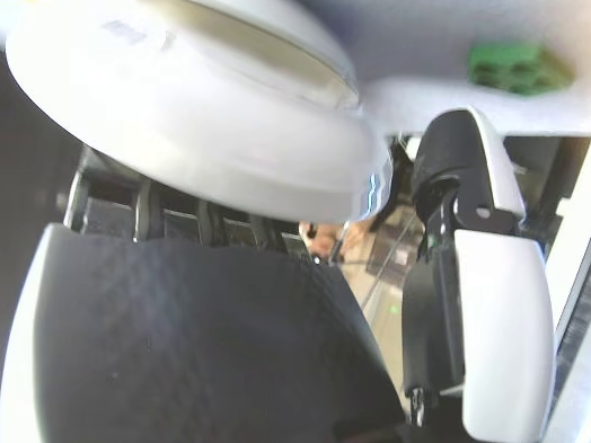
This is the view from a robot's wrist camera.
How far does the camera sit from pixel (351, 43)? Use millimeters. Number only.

242

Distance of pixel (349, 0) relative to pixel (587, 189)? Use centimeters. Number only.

46.2

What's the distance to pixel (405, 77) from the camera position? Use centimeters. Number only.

27.0

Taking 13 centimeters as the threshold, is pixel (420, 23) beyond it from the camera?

Yes

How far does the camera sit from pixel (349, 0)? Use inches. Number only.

7.5

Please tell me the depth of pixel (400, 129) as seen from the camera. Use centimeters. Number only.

43.6

